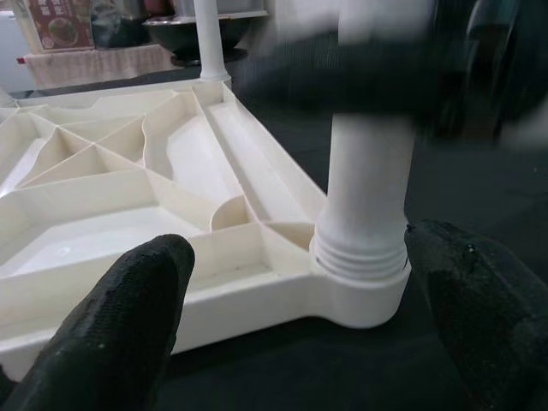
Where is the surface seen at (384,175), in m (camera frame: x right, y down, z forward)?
(0.048, -0.014, 0.153)

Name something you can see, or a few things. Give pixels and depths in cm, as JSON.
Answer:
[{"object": "threaded socket", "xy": [360, 261], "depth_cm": 17.3}]

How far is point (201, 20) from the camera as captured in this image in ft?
1.676

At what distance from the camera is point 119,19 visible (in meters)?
1.116

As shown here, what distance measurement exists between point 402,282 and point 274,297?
0.066 m

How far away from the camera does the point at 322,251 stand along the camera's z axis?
183mm

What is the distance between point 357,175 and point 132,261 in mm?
109

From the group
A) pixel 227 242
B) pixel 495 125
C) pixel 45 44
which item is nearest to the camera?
pixel 495 125

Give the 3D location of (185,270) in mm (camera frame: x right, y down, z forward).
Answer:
(-25, 17, 94)

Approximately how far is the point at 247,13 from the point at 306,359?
3.377 feet

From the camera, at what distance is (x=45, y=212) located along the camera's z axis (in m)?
0.276

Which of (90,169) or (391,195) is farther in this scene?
(90,169)

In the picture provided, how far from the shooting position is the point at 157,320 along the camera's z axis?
0.074m

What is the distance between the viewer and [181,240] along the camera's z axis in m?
0.098

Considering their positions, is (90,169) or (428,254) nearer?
(428,254)

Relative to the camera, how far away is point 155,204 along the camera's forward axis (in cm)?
29.4

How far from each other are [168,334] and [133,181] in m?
0.239

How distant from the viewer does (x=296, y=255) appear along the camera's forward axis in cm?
19.4
